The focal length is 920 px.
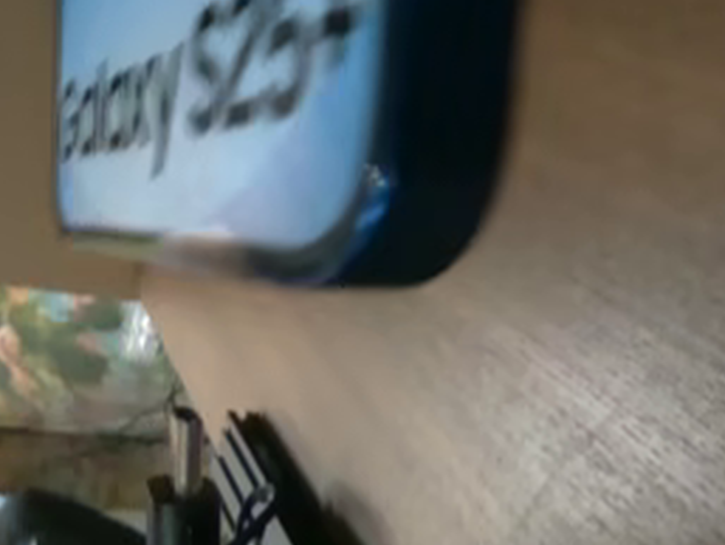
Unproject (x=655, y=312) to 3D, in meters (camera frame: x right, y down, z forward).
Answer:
(0.091, 0.013, 0.312)

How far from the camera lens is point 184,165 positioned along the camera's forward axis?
66 millimetres

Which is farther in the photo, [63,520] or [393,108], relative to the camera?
[63,520]

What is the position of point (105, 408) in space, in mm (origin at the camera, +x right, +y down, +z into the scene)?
(-744, 392, 2564)

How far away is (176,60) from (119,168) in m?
0.016

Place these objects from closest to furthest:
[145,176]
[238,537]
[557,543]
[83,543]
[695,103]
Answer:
[145,176]
[695,103]
[557,543]
[83,543]
[238,537]

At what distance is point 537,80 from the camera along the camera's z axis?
0.381 metres

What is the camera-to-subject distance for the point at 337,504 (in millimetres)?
478

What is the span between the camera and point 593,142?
1.139ft

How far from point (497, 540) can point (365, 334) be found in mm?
142

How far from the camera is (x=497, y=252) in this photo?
0.387 meters

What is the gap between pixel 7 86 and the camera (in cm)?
76.9

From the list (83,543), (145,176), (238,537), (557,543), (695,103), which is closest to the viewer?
(145,176)

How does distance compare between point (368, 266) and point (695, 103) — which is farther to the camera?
point (695, 103)

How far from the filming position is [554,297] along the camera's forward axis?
0.355 meters

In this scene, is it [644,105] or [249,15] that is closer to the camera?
[249,15]

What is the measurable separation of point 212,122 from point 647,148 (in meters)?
0.285

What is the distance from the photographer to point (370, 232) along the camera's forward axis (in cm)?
4.5

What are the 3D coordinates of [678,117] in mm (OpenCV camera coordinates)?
(98, -48, 315)

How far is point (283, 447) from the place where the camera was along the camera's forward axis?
1.779 ft

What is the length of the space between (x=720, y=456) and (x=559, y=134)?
0.136m

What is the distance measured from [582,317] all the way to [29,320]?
2306 millimetres

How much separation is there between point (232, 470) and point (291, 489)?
0.057 m
